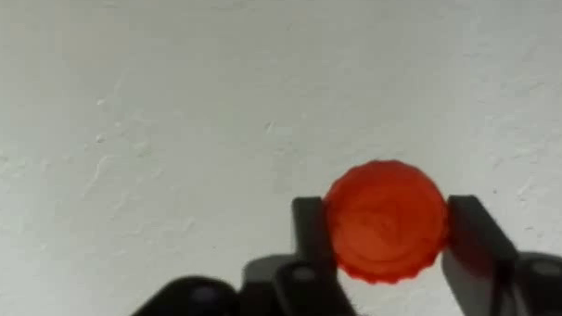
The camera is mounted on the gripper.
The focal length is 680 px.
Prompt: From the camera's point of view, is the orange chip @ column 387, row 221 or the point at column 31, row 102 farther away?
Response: Probably the point at column 31, row 102.

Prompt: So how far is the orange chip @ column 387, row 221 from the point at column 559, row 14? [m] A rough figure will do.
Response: Roughly 0.25 m in a straight line.

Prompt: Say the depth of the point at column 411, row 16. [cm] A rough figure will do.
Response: Close to 35 cm.

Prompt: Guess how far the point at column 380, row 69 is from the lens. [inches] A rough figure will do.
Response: Approximately 14 in.

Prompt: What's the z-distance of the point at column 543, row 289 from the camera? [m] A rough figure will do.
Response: 0.12 m or so.

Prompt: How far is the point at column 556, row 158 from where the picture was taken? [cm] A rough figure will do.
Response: Around 37 cm.

